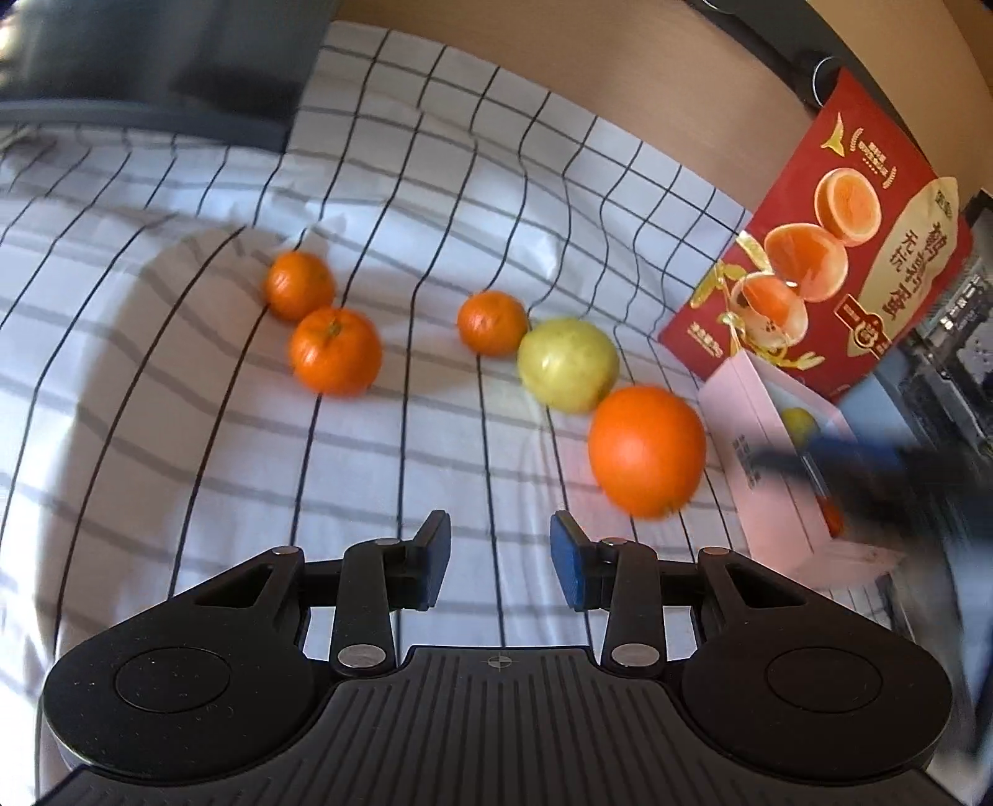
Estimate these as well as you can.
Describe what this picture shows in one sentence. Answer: A black two-fingered gripper faces several orange fruits and a yellow-green fruit on a white cloth with dark grid lines, with a pink box and a red package at the right.
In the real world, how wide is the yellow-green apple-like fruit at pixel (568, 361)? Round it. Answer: 6 cm
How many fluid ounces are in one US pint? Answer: One US pint is 16 US fluid ounces.
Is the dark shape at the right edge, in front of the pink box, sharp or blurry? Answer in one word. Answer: Blurry
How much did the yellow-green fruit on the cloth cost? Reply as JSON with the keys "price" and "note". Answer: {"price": null, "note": "The photo does not show what the fruit cost."}
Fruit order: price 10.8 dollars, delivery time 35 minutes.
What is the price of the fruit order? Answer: The fruit order's price is 10.8 dollars.
